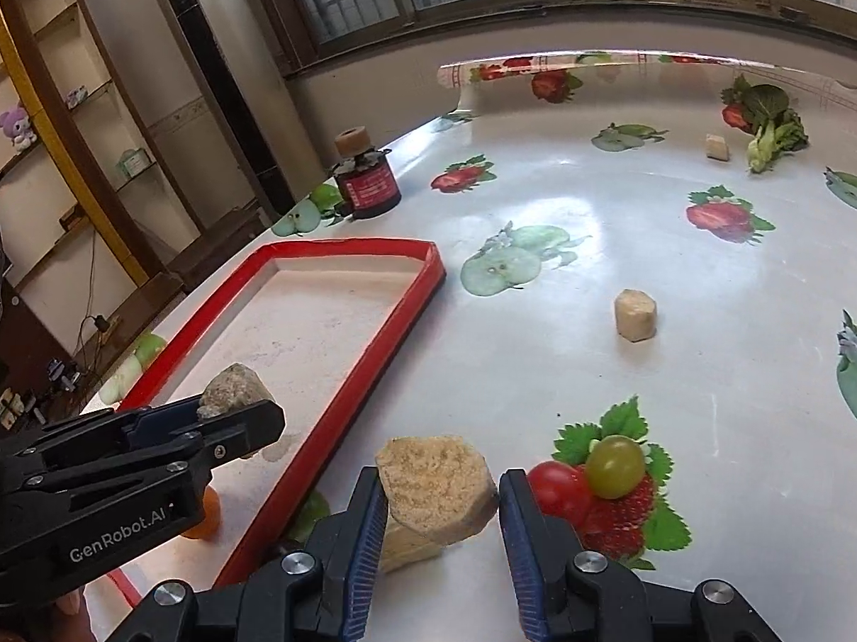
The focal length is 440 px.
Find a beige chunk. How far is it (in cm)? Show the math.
Pixel: (438, 486)
Edges: (425, 437), (454, 542)
Size in the image = √((454 - 425)² + (542 - 437)²) = 109 px
True size ≈ 2.9 cm
Distance = focal length · true size / size in the image = 440 · 2.9 / 109 = 11.7 cm
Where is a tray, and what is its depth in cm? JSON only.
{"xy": [316, 313], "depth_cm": 33.0}
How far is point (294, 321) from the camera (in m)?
0.333
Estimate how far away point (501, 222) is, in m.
0.348
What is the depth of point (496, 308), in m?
0.279
